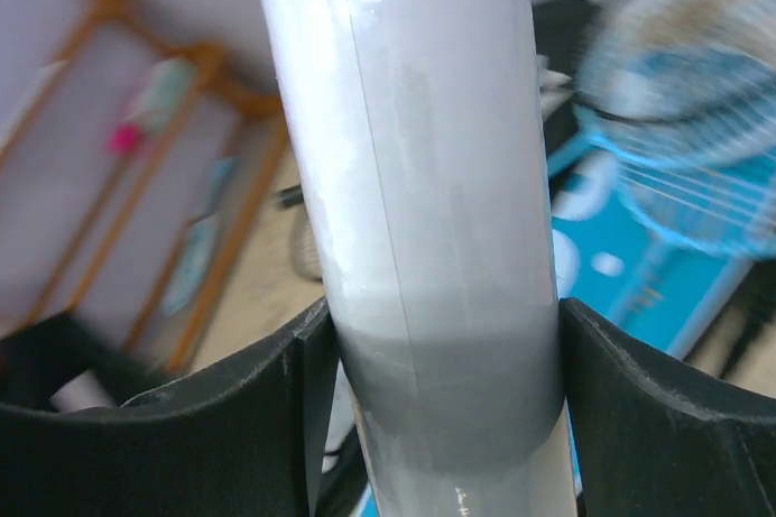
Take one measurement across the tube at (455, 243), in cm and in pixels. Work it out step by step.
Physical size ≈ 5.3 cm
Edges: (319, 256), (550, 235)
Size in the image = √((550 - 319)² + (256 - 235)²) = 232 px
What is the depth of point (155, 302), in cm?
80.0
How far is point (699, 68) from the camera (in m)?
0.40
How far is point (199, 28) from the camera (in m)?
0.77
